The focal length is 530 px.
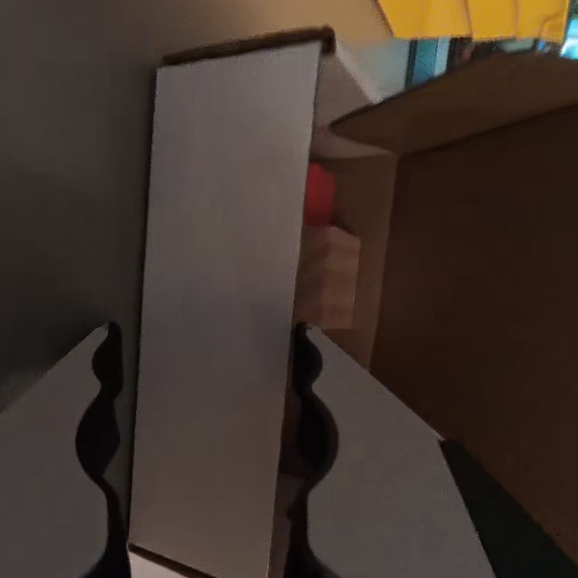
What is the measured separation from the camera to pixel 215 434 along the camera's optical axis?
142 mm

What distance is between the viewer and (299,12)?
0.261 metres

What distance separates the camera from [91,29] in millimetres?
139

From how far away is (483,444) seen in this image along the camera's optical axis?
0.178 metres

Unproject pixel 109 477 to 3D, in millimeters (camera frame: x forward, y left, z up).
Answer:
(149, 57, -59)

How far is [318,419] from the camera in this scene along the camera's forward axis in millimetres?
100

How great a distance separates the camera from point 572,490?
0.491ft

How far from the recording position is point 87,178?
0.139 metres

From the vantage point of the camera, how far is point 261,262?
140mm

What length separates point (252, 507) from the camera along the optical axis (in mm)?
134
